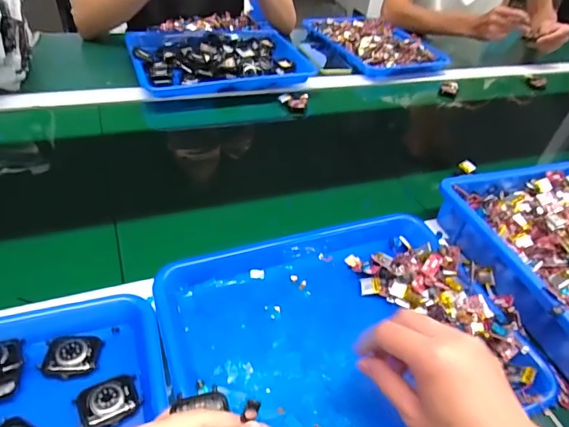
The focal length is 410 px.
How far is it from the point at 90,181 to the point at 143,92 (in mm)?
451

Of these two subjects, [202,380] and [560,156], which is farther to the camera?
[560,156]

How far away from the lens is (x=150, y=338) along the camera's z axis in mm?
359

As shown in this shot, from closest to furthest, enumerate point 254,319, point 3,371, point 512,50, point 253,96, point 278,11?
point 3,371, point 254,319, point 253,96, point 278,11, point 512,50

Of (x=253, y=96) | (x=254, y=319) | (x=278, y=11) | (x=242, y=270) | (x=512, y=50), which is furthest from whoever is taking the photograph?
(x=512, y=50)

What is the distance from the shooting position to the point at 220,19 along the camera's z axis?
2.976 feet

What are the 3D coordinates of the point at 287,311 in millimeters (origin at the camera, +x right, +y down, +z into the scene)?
(3, 101, 419)

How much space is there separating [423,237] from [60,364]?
0.40 m

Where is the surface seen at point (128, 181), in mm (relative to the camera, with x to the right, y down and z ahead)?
(-408, -85, 1067)

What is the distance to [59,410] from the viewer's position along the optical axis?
0.32m

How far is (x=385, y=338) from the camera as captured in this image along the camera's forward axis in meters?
0.30

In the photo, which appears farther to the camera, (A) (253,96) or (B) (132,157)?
(B) (132,157)

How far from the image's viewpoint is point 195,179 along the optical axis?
3.841 feet

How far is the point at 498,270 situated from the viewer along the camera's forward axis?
1.549 feet

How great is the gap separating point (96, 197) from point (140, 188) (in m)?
0.11

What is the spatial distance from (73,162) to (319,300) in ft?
2.70

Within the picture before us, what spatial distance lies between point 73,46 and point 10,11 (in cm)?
23.8

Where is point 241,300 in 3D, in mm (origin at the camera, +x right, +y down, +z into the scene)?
(-45, 90, 422)

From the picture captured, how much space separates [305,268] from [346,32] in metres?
0.69

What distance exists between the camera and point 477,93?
110.4 centimetres

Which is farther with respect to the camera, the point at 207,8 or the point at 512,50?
the point at 512,50

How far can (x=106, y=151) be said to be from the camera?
101.9cm

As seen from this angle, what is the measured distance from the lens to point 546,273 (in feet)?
1.45
